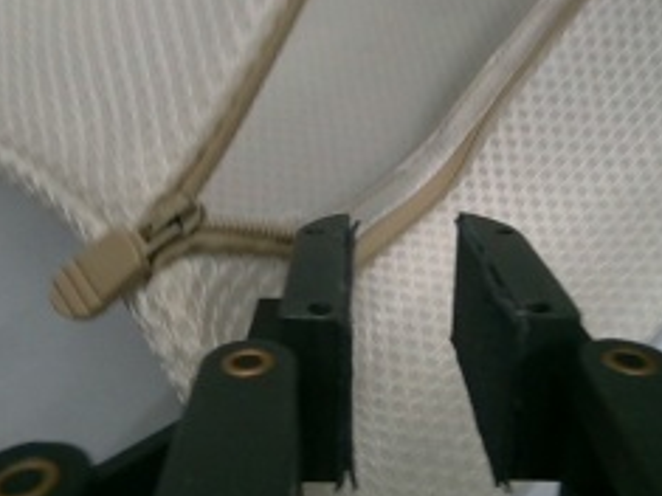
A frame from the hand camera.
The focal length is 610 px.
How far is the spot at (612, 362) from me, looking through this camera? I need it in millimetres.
67 millimetres
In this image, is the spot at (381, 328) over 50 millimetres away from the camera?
Yes
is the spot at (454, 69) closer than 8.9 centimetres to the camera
No
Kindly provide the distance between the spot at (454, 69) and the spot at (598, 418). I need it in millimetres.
138 millimetres
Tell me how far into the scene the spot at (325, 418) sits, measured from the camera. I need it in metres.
0.076 metres
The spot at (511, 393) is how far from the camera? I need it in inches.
2.9 inches
